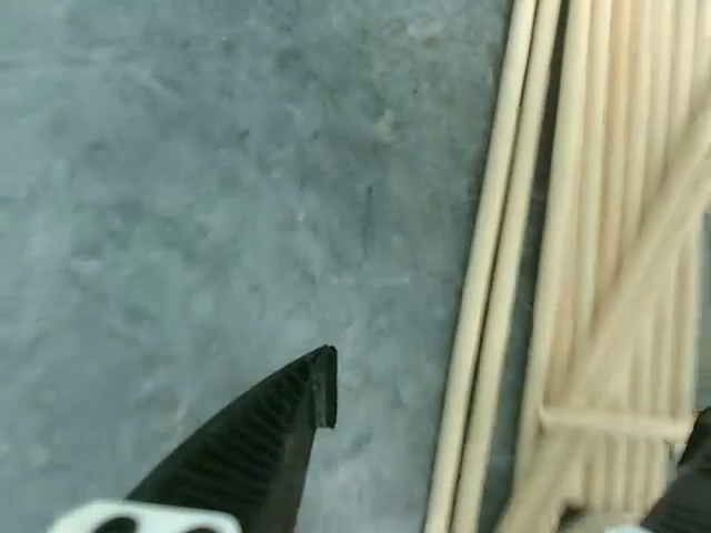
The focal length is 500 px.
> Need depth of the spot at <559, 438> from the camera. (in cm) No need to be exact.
The camera is 14 centimeters from the spot at <559, 438>.
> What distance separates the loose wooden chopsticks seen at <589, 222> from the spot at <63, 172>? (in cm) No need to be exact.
roughly 15 centimeters
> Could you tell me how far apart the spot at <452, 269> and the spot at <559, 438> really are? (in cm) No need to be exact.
About 6 centimeters, straight-line.
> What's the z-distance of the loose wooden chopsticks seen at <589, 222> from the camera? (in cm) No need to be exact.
It's 14 centimeters away.
